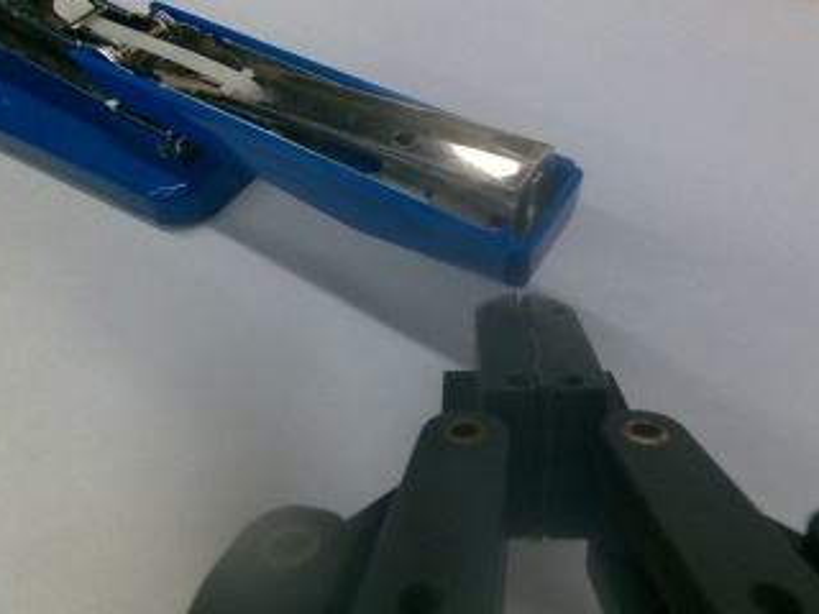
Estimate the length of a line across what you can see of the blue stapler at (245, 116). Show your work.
Real size ≈ 4.3 cm
Opposite edges: (210, 216), (271, 47)
Size in the image = √((271 - 210)² + (216 - 47)²) = 180 px
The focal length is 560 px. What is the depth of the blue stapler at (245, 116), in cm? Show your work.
Depth = focal length × real size / size in the image = 560 × 4.3 / 180 = 13.4 cm
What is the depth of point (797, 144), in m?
0.159
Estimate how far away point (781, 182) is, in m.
0.150
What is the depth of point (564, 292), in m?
0.130
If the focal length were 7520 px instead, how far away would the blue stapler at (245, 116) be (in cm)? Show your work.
Depth = focal length × real size / size in the image = 7520 × 4.3 / 180 = 179.6 cm
